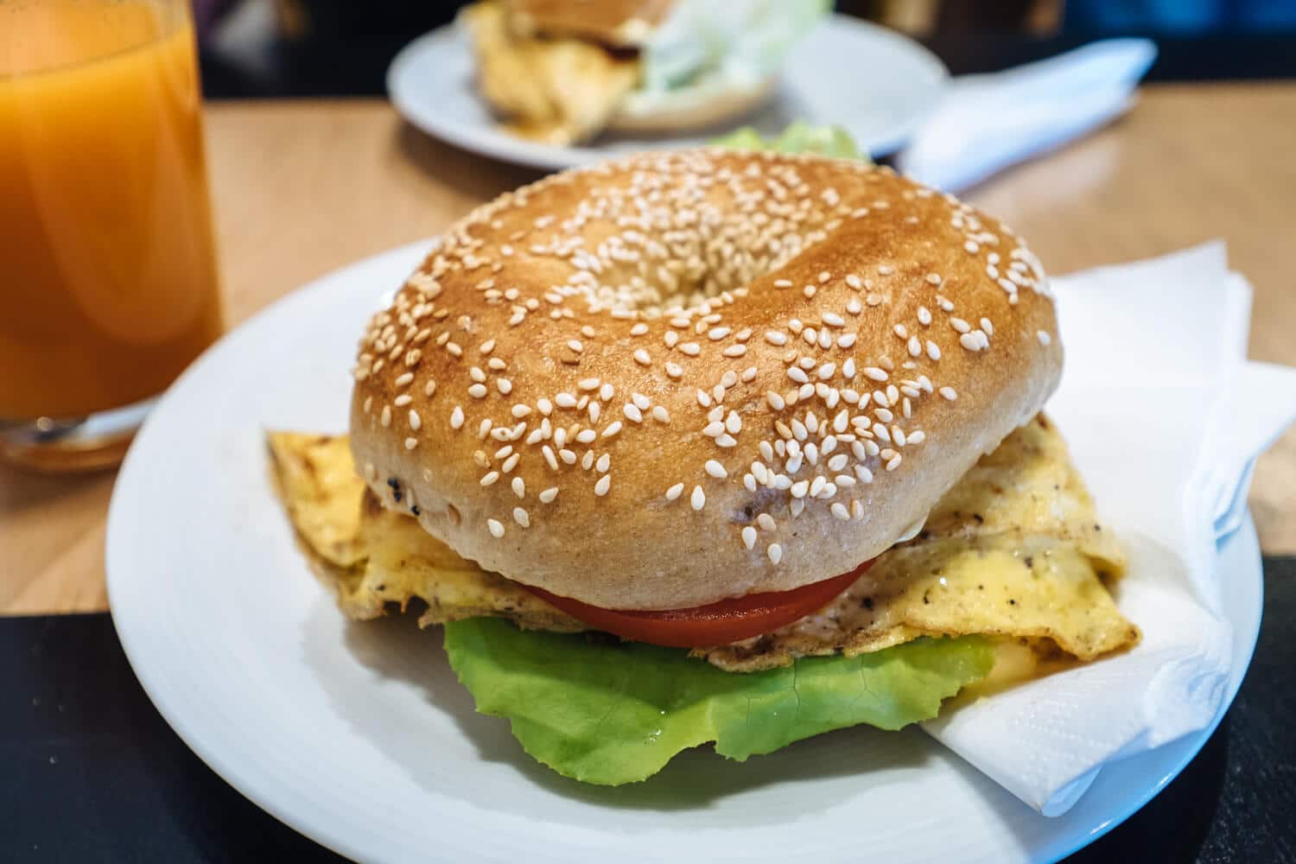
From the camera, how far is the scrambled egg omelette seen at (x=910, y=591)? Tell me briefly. Looks like 26.8 cm.
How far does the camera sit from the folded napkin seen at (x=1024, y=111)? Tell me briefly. Close to 48.4 cm.
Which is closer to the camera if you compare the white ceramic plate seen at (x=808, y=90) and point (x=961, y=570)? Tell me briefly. Point (x=961, y=570).
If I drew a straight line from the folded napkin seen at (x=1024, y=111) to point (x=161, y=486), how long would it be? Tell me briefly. Around 30.1 cm.
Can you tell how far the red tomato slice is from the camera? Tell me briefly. It's about 25.7 cm away.
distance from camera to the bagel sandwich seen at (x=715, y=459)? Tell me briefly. The bagel sandwich seen at (x=715, y=459) sits about 24.8 cm away.
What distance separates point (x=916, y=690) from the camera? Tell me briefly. 25.5 cm from the camera.
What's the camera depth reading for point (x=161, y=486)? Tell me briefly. About 30.0 cm from the camera.
